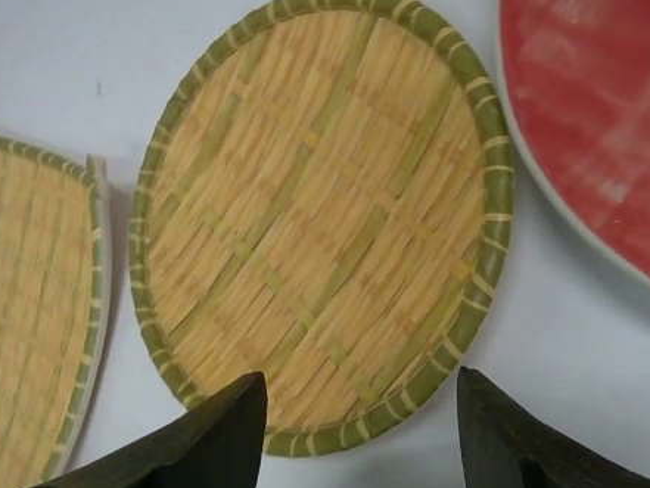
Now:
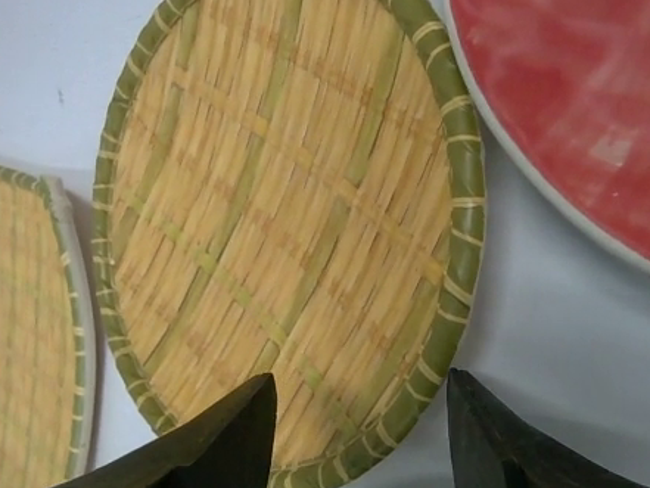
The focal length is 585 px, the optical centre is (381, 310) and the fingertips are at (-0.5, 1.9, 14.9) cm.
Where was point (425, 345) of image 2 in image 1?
[449, 328]
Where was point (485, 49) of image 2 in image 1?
[526, 104]
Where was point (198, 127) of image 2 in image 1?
[250, 133]
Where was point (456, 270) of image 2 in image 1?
[484, 269]
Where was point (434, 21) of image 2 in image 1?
[484, 77]
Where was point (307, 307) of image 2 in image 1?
[337, 295]
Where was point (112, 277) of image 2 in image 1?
[146, 255]
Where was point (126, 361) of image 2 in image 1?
[151, 331]
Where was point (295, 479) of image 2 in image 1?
[317, 439]
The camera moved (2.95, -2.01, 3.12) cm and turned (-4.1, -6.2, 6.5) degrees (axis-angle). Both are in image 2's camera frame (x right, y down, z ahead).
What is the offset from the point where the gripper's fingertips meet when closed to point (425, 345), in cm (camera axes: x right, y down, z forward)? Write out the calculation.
In image 1: (449, 328)
Lens distortion: small
Without the rotation = (449, 328) rotated by (4.1, 6.2, -6.5) degrees = (513, 275)
Disparity in x = 513 - 425 = 88 px
Pixels from centre = 513 - 381 = 132 px
Depth = (focal length * move right - pixels from centre * move ahead) / disparity = (585 * 2.95 - 132 * 3.12) / 88 = (1725.75 - 411.84) / 88 = 1313.91 / 88 = 14.9 cm
Right of the camera = (x - centre x) * depth / focal length = (425 - 381) * 14.9 / 585 = 1.1 cm
Down from the camera = (y - centre y) * depth / focal length = (345 - 310) * 14.9 / 585 = 0.9 cm
From the fingertips = (right, down, depth) - fingertips = (1.1, 0.9, 14.9) - (-0.5, 1.9, 14.9) = (1.6, -1.0, 0.0) cm
If I closed now, would that point be between the fingertips? maybe
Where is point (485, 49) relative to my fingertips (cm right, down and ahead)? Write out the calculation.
In image 1: (526, 104)
Lens distortion: small
Without the rotation = (526, 104) rotated by (4.1, 6.2, -6.5) degrees = (572, 28)
Disparity in x = 572 - 485 = 87 px
Pixels from centre = 572 - 381 = 191 px
Depth = (focal length * move right - pixels from centre * move ahead) / disparity = (585 * 2.95 - 191 * 3.12) / 87 = (1725.75 - 595.92) / 87 = 1129.83 / 87 = 13.0 cm
Right of the camera = (x - centre x) * depth / focal length = (485 - 381) * 13.0 / 585 = 2.3 cm
Down from the camera = (y - centre y) * depth / focal length = (49 - 310) * 13.0 / 585 = -5.8 cm
From the fingertips = (right, down, depth) - fingertips = (2.3, -5.8, 13.0) - (-0.5, 1.9, 14.9) = (2.8, -7.7, -1.9) cm
If I closed now, would that point be between the fingertips? no
